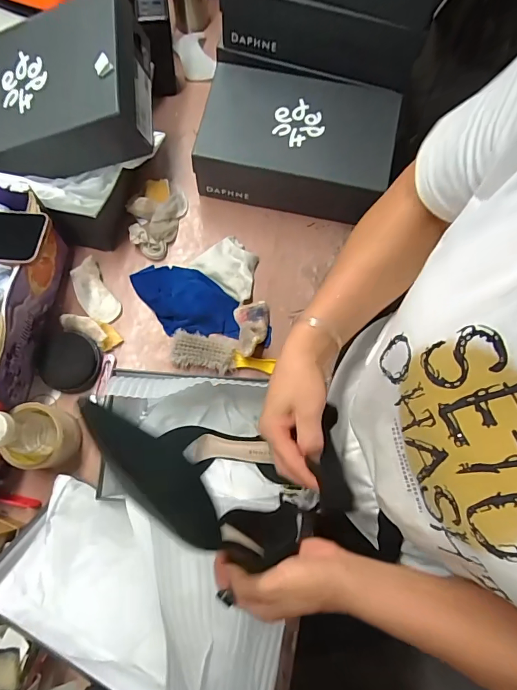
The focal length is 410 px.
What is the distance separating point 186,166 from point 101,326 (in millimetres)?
326

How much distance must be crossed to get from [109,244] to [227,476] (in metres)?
0.438

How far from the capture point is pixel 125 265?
684mm

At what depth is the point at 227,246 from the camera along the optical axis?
2.286 feet

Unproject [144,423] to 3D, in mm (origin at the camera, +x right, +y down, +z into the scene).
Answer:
(-165, 115, 567)

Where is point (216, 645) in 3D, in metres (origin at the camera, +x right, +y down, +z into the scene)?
(-0.050, 0.347, 0.438)

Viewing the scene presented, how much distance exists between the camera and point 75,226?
2.187ft

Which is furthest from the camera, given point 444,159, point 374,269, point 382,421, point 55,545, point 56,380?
point 56,380

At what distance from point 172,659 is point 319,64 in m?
0.831

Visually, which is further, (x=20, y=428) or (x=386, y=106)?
(x=386, y=106)

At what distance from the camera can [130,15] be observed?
23.60 inches

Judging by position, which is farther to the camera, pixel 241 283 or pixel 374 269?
pixel 241 283

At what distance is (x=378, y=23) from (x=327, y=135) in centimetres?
14.6

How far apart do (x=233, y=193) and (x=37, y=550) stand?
2.022 feet

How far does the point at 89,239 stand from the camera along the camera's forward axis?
2.248 ft

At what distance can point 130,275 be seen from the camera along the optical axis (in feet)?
2.220

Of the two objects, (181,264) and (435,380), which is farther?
(181,264)

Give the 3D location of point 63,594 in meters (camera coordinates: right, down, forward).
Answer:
(-0.240, 0.307, 0.456)

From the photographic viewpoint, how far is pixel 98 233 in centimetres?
68.7

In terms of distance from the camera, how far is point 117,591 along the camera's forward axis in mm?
477

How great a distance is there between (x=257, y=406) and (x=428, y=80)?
2.601 ft

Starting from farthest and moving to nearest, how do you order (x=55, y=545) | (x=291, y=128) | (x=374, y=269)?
(x=291, y=128) → (x=55, y=545) → (x=374, y=269)

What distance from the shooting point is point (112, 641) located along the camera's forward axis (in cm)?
43.5
